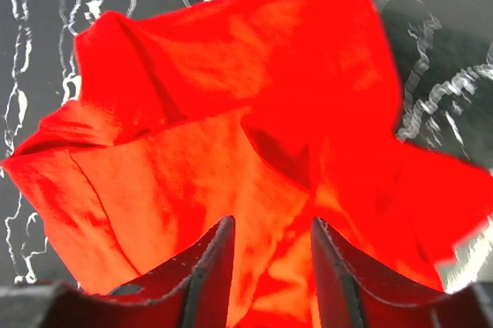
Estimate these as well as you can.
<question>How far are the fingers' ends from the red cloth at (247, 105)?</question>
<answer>109 mm from the fingertips.</answer>
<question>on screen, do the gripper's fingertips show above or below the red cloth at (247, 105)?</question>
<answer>In the frame, the gripper's fingertips are below the red cloth at (247, 105).</answer>
